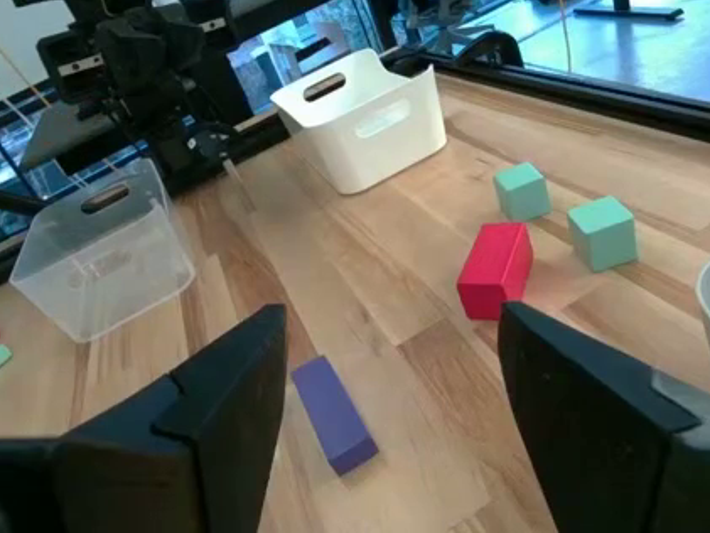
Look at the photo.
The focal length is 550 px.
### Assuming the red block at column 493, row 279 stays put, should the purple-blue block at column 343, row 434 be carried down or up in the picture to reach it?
up

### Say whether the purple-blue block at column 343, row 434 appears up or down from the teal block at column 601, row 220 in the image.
down

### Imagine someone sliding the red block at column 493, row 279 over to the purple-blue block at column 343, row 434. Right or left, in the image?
left

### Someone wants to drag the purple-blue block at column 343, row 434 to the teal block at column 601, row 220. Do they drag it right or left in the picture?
right

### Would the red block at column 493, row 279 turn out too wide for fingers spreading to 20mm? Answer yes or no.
yes

